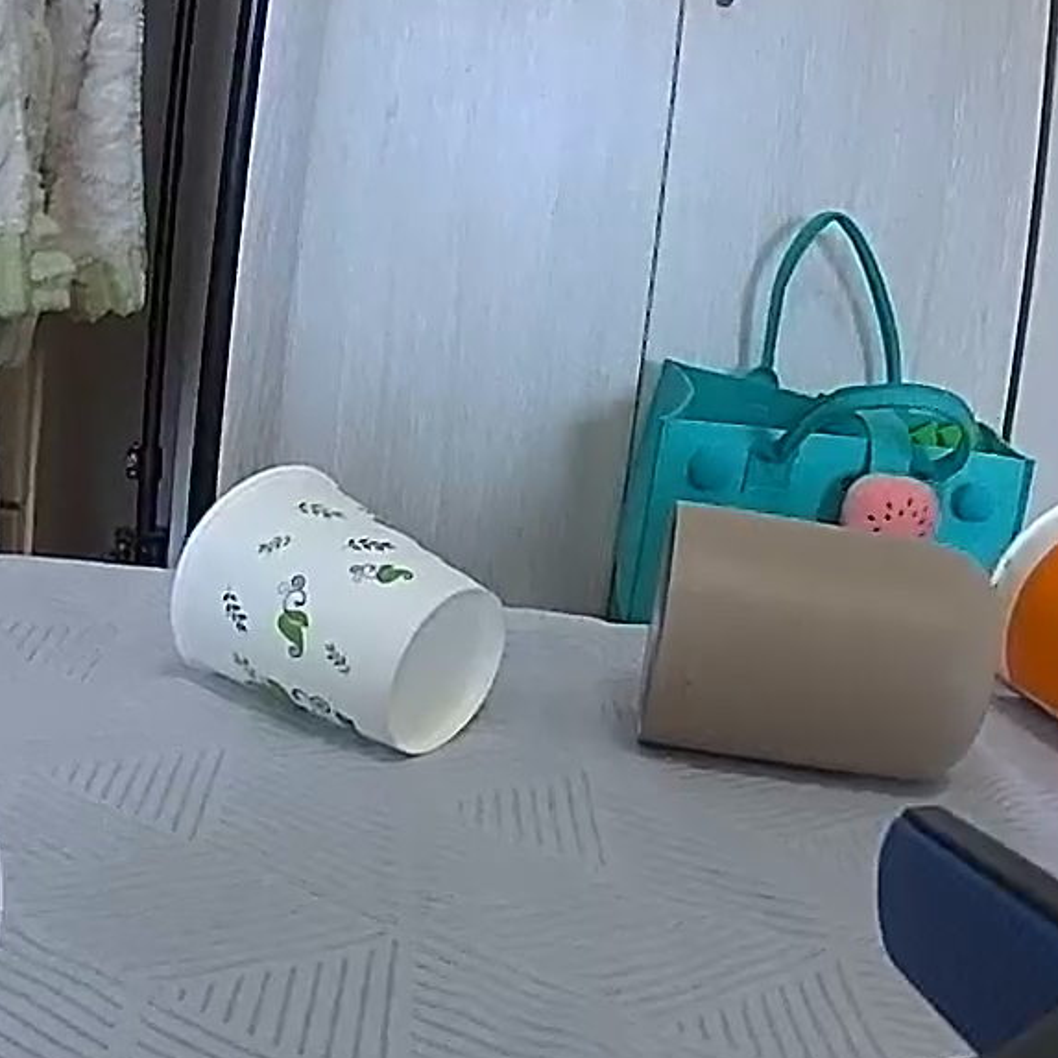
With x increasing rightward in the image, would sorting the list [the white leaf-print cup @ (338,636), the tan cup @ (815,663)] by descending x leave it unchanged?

no

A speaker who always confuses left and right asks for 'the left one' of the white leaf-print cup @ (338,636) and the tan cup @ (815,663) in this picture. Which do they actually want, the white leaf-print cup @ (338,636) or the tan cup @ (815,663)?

the tan cup

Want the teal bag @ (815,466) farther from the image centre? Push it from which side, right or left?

left

